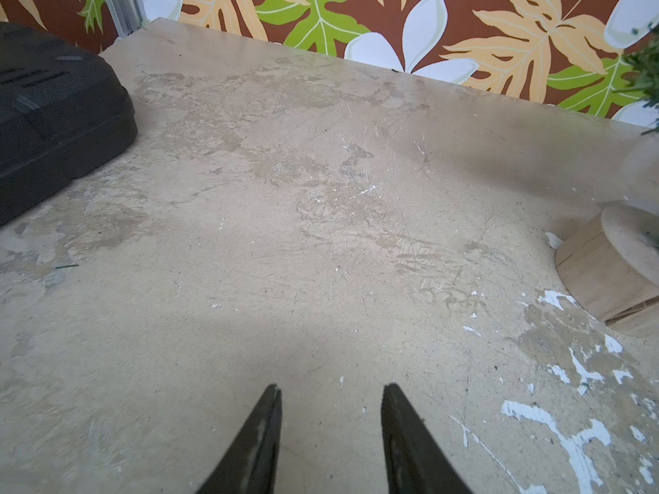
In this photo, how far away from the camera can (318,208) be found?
0.845 ft

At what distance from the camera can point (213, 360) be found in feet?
0.561

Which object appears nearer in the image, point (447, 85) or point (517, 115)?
point (517, 115)

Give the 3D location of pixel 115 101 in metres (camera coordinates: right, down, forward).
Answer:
(-0.179, -0.114, 0.232)

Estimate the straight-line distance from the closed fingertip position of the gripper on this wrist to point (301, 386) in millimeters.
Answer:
82

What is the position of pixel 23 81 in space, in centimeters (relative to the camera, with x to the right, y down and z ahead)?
(-21.2, -10.7, 19.3)

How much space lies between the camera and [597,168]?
1.238 ft

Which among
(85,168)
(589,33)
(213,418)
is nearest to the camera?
(213,418)

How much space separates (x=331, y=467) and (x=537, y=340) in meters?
0.174

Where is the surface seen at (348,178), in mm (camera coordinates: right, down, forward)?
(20, -67, 288)

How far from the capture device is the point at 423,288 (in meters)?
0.222

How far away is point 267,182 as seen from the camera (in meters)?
0.268

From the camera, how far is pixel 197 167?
0.266 metres

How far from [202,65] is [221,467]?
457 millimetres

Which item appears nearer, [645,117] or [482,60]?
[482,60]

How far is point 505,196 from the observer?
12.13 inches

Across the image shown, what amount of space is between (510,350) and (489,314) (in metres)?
0.027

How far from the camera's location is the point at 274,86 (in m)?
0.378

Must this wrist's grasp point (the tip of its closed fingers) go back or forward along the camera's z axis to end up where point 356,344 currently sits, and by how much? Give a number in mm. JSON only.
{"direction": "forward", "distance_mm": 93}

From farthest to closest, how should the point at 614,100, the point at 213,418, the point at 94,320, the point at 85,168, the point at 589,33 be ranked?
the point at 614,100
the point at 589,33
the point at 85,168
the point at 94,320
the point at 213,418

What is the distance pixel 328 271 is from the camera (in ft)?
0.720

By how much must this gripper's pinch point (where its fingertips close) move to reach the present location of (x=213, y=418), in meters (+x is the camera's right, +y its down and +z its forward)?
(-0.065, 0.039, 0.059)

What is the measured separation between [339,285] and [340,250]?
3.2 centimetres

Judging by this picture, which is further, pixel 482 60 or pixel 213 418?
pixel 482 60

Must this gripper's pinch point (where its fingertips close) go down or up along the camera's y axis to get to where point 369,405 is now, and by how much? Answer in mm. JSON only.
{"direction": "down", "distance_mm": 40}

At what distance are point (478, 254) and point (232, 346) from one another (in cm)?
21.7

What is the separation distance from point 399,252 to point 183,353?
0.574ft
